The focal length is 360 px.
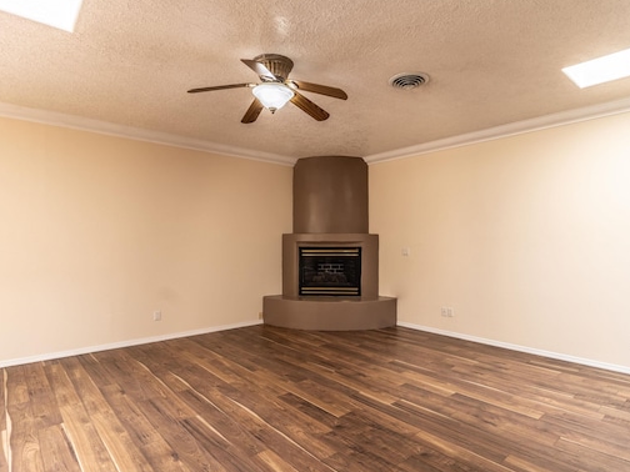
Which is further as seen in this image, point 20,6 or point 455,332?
point 455,332

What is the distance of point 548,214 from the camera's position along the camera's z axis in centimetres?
369

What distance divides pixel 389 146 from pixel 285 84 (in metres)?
2.69

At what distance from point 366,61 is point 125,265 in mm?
3321

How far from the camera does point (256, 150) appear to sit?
16.3 feet

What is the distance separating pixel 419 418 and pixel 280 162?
4.04m

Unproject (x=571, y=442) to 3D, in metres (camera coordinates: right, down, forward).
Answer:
(1.51, 1.22, 2.04)

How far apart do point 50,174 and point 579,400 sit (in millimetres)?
5094

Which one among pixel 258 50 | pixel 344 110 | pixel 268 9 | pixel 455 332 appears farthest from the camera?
pixel 455 332

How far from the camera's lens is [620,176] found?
10.7 ft

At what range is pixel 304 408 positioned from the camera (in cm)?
247

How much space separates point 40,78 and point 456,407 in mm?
4005

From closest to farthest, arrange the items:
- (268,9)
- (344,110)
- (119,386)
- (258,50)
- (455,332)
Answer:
(268,9)
(258,50)
(119,386)
(344,110)
(455,332)

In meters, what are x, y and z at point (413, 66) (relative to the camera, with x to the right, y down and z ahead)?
(0.71, -1.22, 2.60)

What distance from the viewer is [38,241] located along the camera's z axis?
356 cm

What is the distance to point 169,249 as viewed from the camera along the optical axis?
437cm

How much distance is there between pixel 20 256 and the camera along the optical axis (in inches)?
137

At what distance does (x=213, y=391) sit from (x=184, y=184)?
2681 millimetres

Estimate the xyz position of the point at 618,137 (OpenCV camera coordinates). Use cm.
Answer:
(278, -90, 327)

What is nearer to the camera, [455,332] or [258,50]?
[258,50]

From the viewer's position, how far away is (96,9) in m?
2.01

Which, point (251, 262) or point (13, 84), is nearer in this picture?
point (13, 84)

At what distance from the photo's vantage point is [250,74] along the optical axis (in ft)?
8.88
